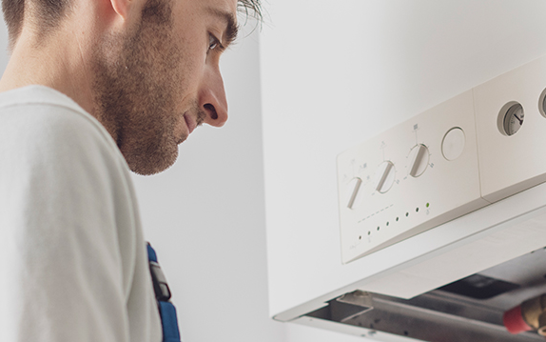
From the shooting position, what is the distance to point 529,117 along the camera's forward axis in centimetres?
90

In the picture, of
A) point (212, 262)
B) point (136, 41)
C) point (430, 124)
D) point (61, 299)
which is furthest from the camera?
point (212, 262)

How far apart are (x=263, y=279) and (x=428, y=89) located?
0.88m

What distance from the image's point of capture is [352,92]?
44.1 inches

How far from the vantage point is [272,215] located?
1189mm

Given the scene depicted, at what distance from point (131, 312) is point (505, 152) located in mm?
398

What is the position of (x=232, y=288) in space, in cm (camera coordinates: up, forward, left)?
(-19, 180, 7)

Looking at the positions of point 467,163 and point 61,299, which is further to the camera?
point 467,163

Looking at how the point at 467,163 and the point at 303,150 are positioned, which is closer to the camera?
the point at 467,163

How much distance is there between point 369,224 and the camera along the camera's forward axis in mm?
1046

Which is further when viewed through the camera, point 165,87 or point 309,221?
point 309,221

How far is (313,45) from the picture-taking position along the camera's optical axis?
1.19 metres

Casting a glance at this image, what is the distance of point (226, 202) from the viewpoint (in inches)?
72.3

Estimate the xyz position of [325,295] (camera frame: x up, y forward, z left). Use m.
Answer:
(-0.13, 1.09, -0.05)

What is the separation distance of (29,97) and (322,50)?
22.6 inches

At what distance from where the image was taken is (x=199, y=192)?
1808mm

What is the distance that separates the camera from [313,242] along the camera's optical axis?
1.12 m

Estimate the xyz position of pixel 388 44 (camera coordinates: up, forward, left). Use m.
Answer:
(0.13, 1.08, -0.11)

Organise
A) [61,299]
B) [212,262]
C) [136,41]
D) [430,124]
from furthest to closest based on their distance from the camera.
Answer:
[212,262] > [430,124] > [136,41] > [61,299]

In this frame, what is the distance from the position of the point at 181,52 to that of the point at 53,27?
0.32 ft

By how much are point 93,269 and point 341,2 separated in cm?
65

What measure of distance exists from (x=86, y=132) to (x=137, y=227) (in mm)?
64

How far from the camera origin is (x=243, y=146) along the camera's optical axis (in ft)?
6.27
